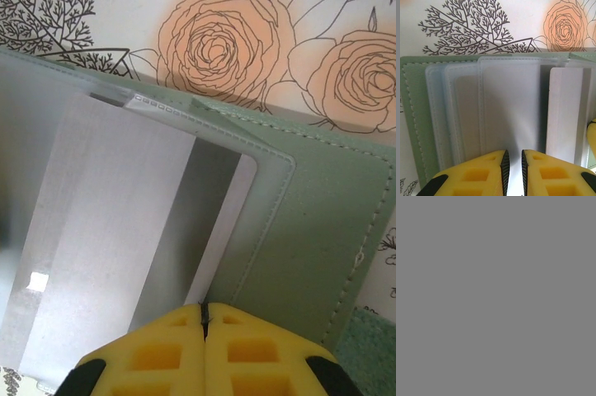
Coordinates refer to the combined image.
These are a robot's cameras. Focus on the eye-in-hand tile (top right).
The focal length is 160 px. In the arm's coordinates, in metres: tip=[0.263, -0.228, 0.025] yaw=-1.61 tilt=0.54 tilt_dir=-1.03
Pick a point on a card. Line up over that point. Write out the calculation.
Card: pixel (565, 110)
Going straight down, the gripper lands at: (509, 151)
Gap right in the image ≈ 0.038 m
Gap up in the image ≈ 0.024 m
Image right, in the arm's axes = (cos(yaw), sin(yaw)) = (cos(-1.61), sin(-1.61)) = (-0.039, -0.999)
Image up, in the arm's axes = (-sin(yaw), cos(yaw)) = (0.999, -0.039)
Move = gap right × image right + gap up × image up = 0.038 × (-0.039, -0.999) + 0.024 × (0.999, -0.039) = (0.022, -0.039) m
Target = tip + move = (0.263, -0.228) + (0.022, -0.039) = (0.285, -0.267) m
Distance to move = √(0.022² + (-0.039)²) = 0.045 m
Already lined up (within 0.02 m)? 0.045 ≥ 0.02, so no
